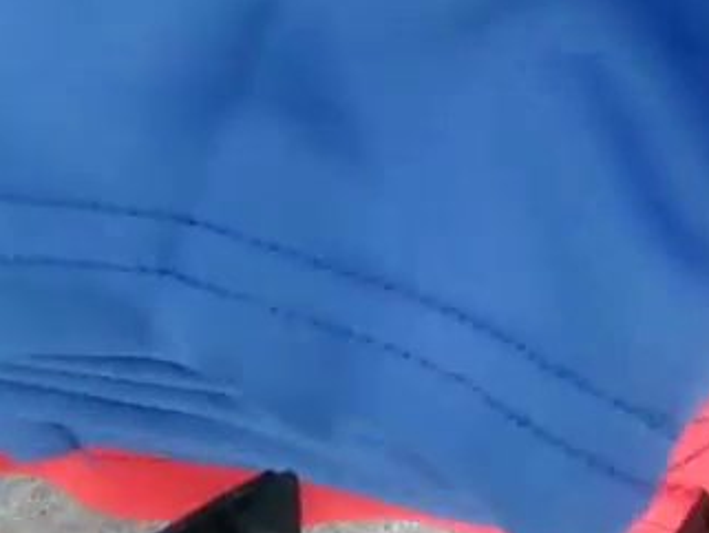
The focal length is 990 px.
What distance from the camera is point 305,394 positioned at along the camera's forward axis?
130 mm

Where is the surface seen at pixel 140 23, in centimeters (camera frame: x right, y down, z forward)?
(-2.6, -3.0, 12.7)

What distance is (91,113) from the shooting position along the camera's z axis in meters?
0.13

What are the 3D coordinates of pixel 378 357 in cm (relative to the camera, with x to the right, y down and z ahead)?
(0.3, 1.2, 13.0)

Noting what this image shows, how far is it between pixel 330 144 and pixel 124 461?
2.16 inches

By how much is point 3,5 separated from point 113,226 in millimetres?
30

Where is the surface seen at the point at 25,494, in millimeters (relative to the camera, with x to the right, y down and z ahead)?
(-60, 41, 180)

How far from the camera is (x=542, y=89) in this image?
0.413 feet

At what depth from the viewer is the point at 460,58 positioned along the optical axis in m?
0.13

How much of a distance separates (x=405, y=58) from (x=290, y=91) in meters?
0.01

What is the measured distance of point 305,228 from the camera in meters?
0.13

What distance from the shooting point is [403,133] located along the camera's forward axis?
0.421ft

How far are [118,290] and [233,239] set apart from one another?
16 mm

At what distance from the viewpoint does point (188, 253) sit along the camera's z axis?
13.1 cm

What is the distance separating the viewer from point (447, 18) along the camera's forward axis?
4.93 inches

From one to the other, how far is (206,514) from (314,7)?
0.06 metres

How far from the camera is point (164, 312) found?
130 millimetres
